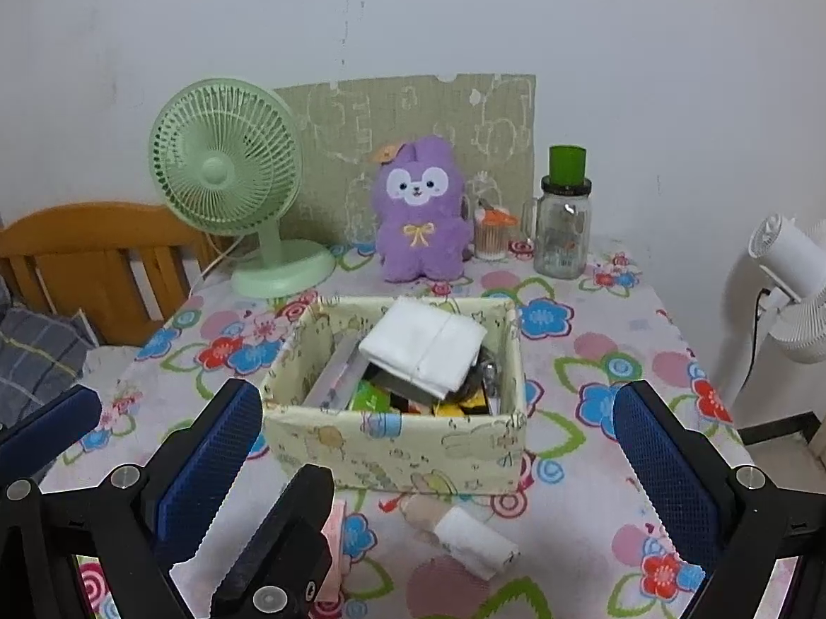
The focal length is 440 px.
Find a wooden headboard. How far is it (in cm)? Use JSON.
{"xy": [68, 253], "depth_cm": 77.2}
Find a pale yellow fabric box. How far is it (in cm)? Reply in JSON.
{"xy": [473, 454], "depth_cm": 28.1}
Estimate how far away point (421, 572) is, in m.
0.254
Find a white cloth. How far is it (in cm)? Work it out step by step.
Position in the image: (430, 345)
Edge pixels: (403, 379), (441, 309)
Span in the image = √((441 − 403)² + (379 − 309)²) = 80 px
True span ≈ 6.8 cm
Distance = focal length × true span / span in the image = 440 × 6.8 / 80 = 37.4 cm
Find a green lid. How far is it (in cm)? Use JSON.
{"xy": [567, 160], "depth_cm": 55.3}
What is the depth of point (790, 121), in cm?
60.3
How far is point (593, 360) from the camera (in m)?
0.454
